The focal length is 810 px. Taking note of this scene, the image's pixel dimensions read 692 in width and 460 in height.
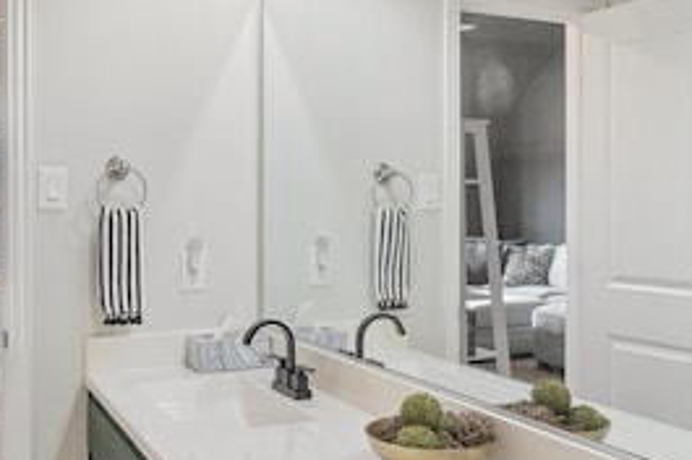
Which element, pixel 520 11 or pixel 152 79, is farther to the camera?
pixel 152 79

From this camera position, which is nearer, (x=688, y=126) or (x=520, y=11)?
(x=688, y=126)

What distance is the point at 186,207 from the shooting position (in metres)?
2.44

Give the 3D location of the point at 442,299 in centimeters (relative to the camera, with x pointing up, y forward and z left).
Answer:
(-15, 183, -21)

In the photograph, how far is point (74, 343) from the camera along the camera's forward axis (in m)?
2.29

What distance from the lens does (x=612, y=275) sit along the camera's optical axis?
1.39 meters

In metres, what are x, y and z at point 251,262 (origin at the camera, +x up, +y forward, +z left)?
(-0.10, 2.55, 0.31)

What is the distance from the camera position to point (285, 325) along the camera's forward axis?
230 cm

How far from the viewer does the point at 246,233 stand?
2546 millimetres

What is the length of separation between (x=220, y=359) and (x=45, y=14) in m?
1.12

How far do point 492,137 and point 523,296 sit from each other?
324 mm

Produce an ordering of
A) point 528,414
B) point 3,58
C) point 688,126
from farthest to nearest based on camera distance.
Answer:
point 3,58 > point 528,414 > point 688,126

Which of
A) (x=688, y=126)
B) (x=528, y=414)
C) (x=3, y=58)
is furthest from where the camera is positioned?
(x=3, y=58)

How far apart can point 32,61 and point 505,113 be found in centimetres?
135

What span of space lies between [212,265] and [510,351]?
1.15m

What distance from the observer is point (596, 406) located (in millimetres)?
1407

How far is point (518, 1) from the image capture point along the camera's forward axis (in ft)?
5.10

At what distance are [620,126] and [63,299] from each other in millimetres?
1596

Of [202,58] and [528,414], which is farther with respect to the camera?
[202,58]

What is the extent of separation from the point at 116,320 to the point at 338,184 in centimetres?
76

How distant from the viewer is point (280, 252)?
2.46m

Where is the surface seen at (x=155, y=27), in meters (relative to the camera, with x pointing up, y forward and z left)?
(0.61, 2.39, 0.58)

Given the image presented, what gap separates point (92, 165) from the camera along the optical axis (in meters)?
2.30
